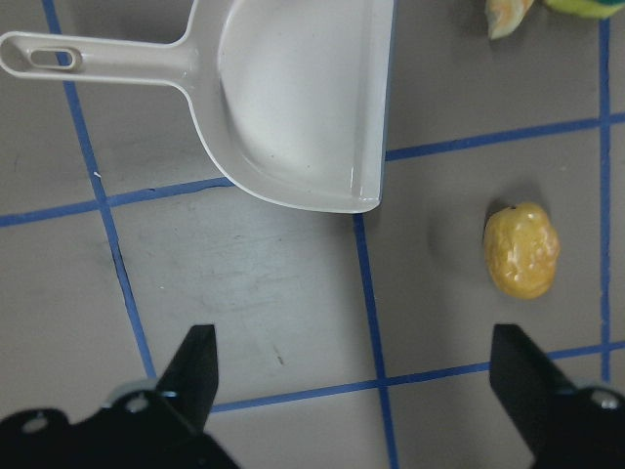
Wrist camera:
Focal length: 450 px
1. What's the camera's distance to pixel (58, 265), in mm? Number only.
448
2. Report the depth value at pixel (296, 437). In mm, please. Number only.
471
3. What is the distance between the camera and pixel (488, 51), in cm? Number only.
41.7
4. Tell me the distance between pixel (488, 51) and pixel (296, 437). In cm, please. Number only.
42.5
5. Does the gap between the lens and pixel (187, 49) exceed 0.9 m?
No.
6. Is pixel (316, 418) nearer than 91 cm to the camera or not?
Yes.
